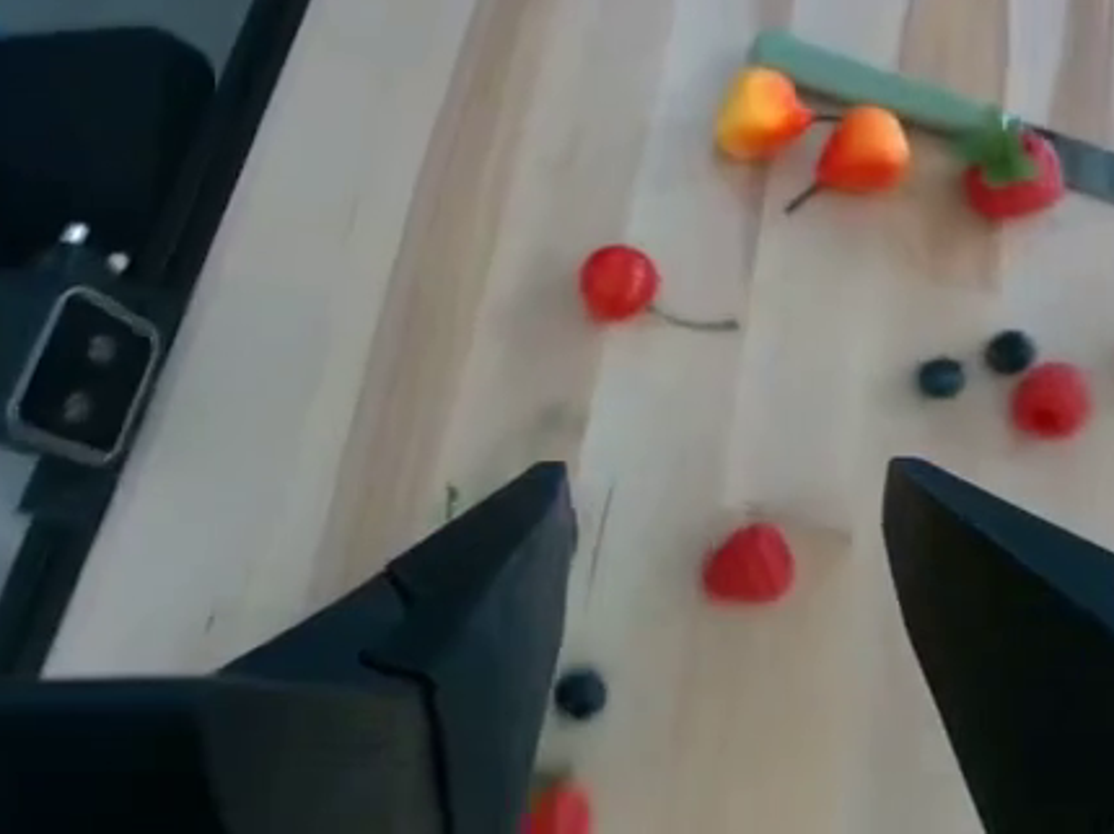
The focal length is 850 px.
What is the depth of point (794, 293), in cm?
29.5
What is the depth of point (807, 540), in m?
0.267
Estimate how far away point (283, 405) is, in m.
0.273
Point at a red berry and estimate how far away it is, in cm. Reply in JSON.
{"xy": [750, 563], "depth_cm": 25.0}
